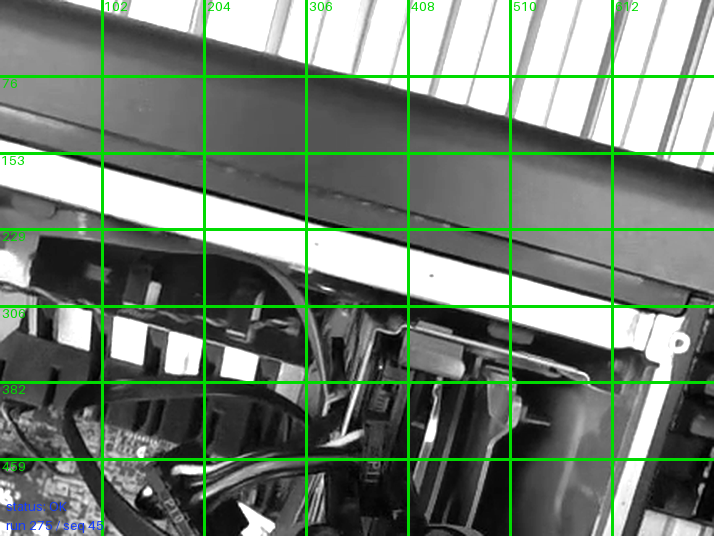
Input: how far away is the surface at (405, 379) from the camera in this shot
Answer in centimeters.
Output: 17.2
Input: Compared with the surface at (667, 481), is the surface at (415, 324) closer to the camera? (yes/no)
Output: yes
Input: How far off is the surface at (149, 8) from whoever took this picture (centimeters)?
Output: 32.6
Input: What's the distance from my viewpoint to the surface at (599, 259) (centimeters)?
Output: 15.4
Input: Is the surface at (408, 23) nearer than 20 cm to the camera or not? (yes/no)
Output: no
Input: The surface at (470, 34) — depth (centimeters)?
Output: 33.3
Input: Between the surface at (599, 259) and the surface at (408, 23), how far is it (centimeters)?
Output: 21.8
